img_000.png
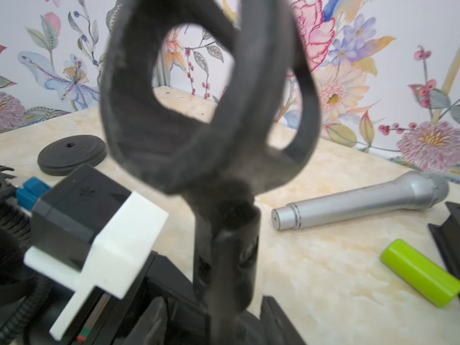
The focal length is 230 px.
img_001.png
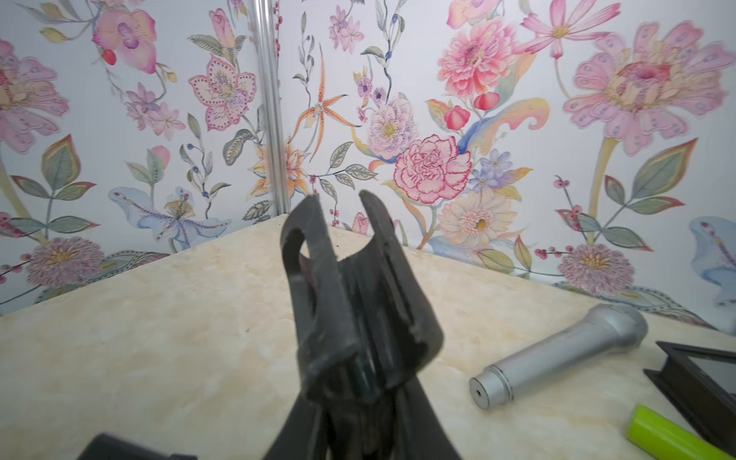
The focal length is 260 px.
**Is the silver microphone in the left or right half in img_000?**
Right

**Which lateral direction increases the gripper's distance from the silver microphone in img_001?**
Left

